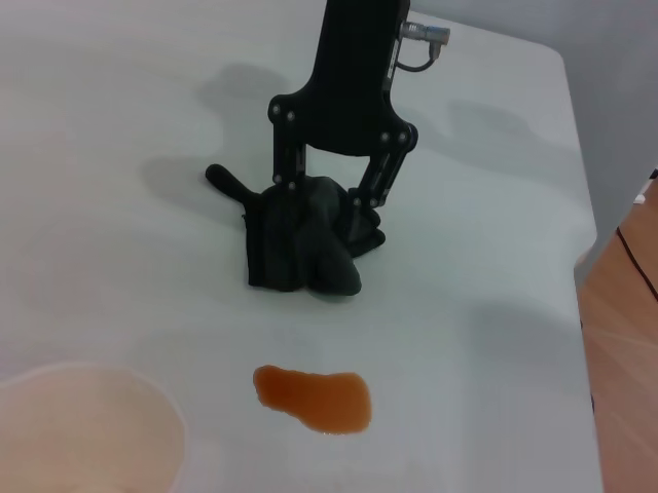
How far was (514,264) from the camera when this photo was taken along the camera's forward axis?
0.457 m

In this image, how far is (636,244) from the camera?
176.1 centimetres

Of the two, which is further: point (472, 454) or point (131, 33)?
point (131, 33)

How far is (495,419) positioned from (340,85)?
204mm

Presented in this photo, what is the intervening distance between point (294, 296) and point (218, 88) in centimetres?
25.7

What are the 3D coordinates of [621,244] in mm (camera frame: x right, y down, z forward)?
(830, -12, 1754)

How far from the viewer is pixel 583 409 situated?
0.368 metres

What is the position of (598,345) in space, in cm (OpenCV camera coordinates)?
(63.3, 22.1, 144.8)

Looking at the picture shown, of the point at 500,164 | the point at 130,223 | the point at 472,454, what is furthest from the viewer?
the point at 500,164

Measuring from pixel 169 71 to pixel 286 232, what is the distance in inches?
10.17

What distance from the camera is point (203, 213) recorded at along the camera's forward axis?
0.435m

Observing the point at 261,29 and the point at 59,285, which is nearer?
the point at 59,285

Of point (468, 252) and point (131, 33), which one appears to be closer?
point (468, 252)

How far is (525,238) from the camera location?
482mm

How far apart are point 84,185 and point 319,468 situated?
255mm

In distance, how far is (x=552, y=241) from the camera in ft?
1.596

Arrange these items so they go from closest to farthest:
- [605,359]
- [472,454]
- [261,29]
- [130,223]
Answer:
[472,454] → [130,223] → [261,29] → [605,359]

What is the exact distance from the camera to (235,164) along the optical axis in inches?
19.09

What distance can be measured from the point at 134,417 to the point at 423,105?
424 millimetres

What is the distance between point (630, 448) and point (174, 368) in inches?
47.23

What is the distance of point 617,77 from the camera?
82.1 cm

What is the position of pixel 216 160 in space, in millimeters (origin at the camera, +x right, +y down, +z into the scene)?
(-82, -68, 484)

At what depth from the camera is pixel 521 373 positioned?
14.97 inches
